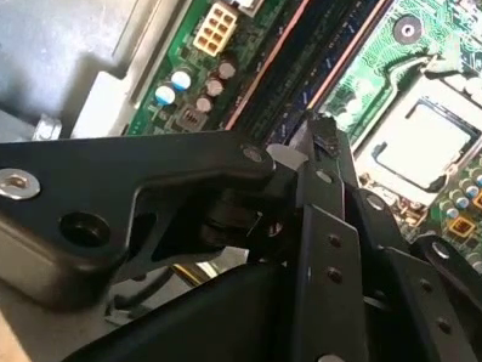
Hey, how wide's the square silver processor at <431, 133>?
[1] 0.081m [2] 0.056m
2
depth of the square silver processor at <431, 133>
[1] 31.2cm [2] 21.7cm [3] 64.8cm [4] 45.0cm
2
